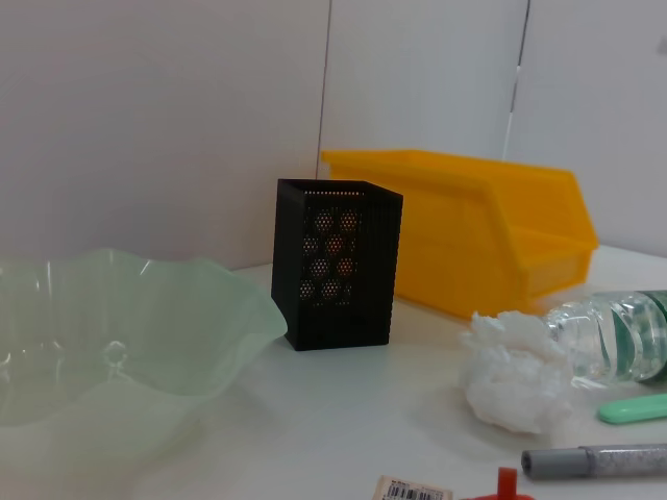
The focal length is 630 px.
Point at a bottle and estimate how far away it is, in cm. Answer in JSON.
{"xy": [614, 334], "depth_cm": 39.2}
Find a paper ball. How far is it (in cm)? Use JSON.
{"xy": [517, 374], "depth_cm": 33.0}
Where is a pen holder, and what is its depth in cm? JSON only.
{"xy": [336, 267], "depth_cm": 42.1}
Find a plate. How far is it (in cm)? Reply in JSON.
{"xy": [116, 334], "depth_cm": 40.8}
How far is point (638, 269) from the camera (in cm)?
73.7
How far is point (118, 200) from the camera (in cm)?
49.0
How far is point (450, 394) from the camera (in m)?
0.384
